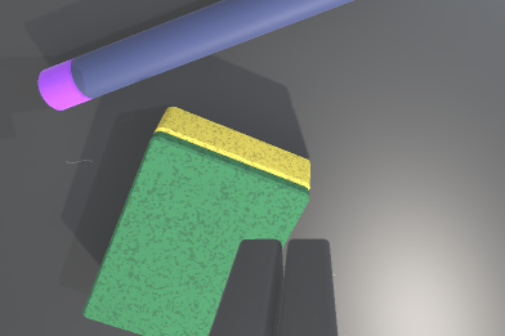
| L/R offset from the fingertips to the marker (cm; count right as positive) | -3.0 |
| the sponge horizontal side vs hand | left |
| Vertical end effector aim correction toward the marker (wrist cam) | up |
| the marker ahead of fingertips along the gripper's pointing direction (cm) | 10.7 |
